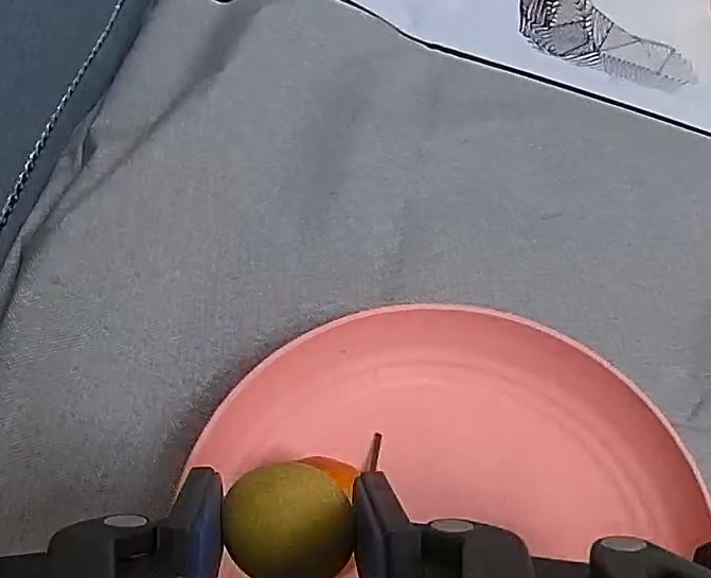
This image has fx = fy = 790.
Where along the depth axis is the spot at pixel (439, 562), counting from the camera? Roughly 10.3 centimetres from the viewpoint.
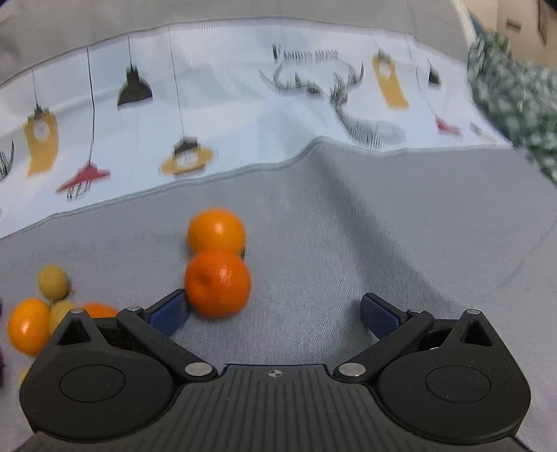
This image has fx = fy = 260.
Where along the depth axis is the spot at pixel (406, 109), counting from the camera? Roughly 38.9 centimetres from the viewpoint.
